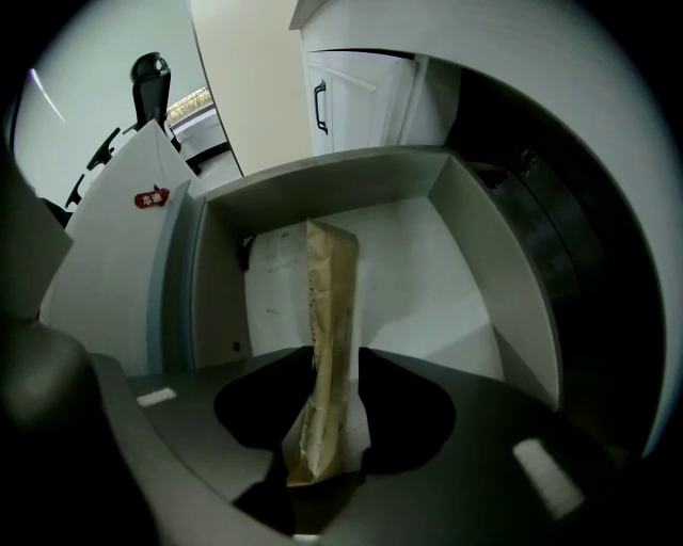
Hey, which is nearer the camera, point (227, 351) or point (321, 214)? Point (227, 351)
Which is the more distant of point (280, 148) and point (319, 162)? Point (280, 148)
Tell me the distance from the viewpoint to point (454, 350). 108mm
how far away is point (370, 257) from the camera in this shot 137mm
Compute the depth of point (487, 282) in camera coordinates. 108mm
